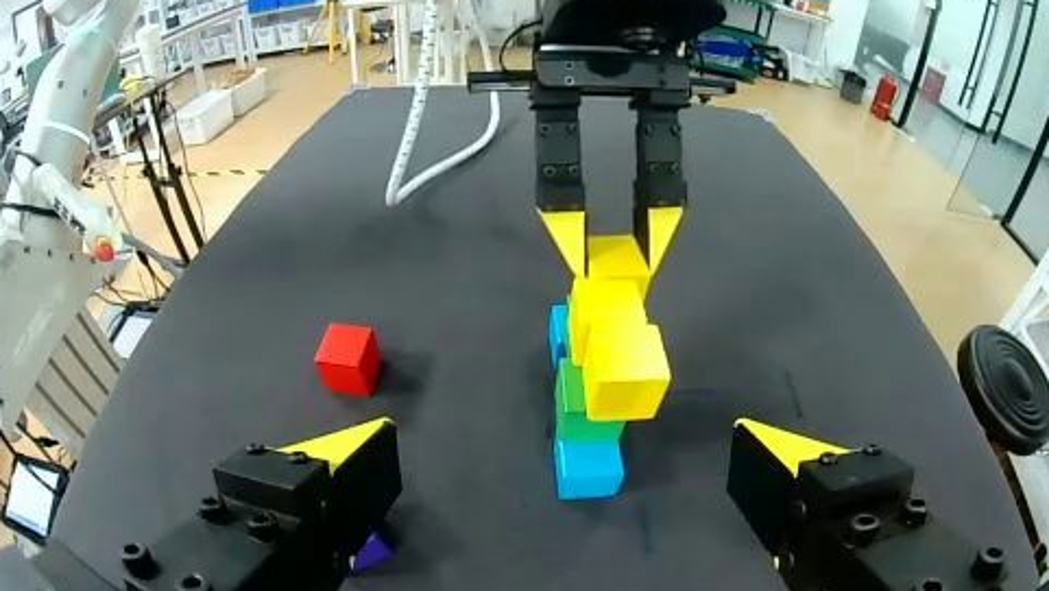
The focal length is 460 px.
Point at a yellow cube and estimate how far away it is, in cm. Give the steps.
Pixel: (627, 363)
Opposite edges: (624, 324), (629, 420)
Span in the image = sqrt((629 - 624)**2 + (420 - 324)**2) = 96 px
Real span ~ 4.1 cm
Distance from the camera = focal length * real span / span in the image = 460 * 4.1 / 96 = 19.6 cm
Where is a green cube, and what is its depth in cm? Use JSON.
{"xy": [574, 428], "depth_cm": 20.4}
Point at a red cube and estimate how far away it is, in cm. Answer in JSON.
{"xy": [345, 358], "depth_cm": 23.3}
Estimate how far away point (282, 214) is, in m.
0.376
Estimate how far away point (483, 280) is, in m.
0.338
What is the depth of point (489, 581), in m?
0.177
